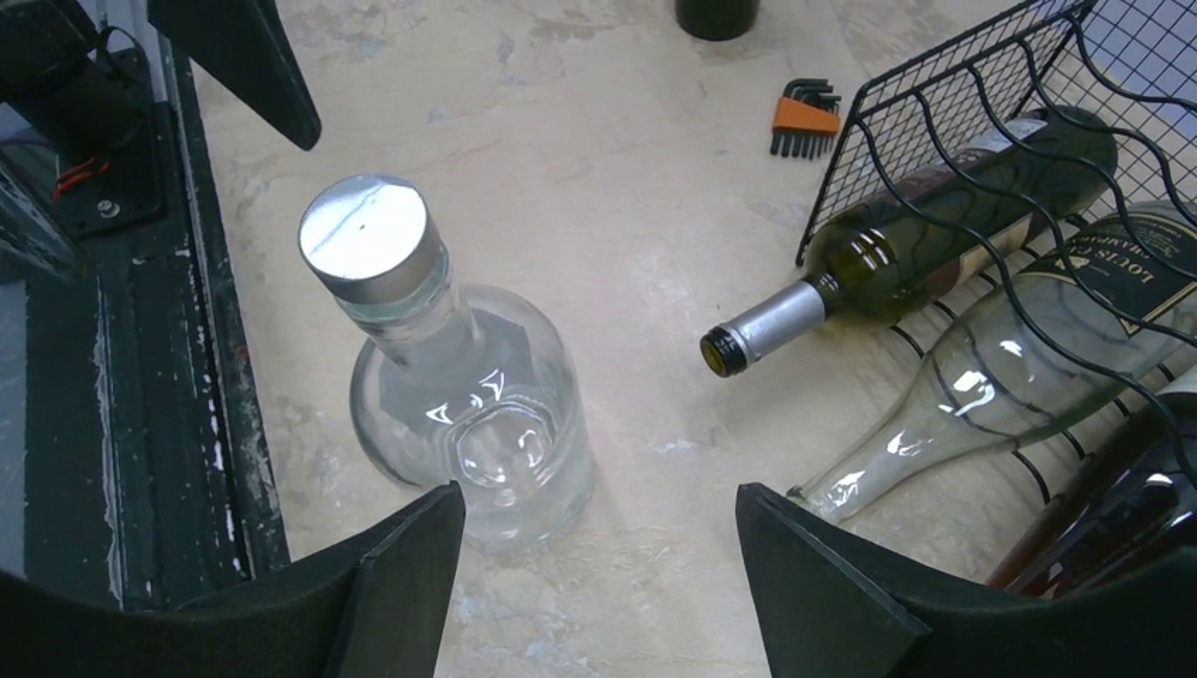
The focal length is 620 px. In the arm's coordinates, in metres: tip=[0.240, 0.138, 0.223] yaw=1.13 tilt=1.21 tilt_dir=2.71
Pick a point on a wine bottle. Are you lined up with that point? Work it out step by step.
Wine bottle: at (1000, 394)
Where the gripper would land if lowered straight down: (613, 591)
Gap right in the picture ≈ 0.199 m
Gap up in the picture ≈ 0.083 m
Picture right, in the arm's axes = (cos(yaw), sin(yaw)) = (cos(1.13), sin(1.13)) = (0.427, 0.904)
Picture up, in the arm's axes = (-sin(yaw), cos(yaw)) = (-0.904, 0.427)
Move = gap right · picture right + gap up · picture up = 0.199 · (0.427, 0.904) + 0.083 · (-0.904, 0.427) = (0.010, 0.215) m
Goal = tip + move = (0.240, 0.138) + (0.010, 0.215) = (0.250, 0.353) m
Distance to move = √(0.010² + 0.215²) = 0.215 m
Lined up (within 0.02 m)? 0.215 ≥ 0.02, so no
